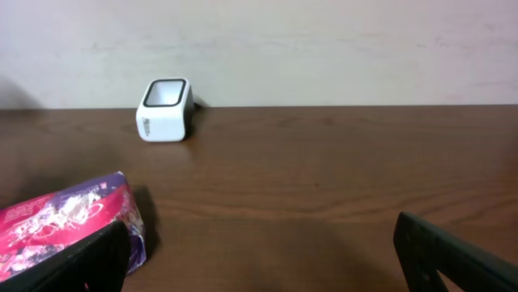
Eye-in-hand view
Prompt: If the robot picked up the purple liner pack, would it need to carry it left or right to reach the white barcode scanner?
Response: Right.

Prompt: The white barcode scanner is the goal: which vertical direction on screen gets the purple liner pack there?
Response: Up.

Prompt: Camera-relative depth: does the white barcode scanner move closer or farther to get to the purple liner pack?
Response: Closer.

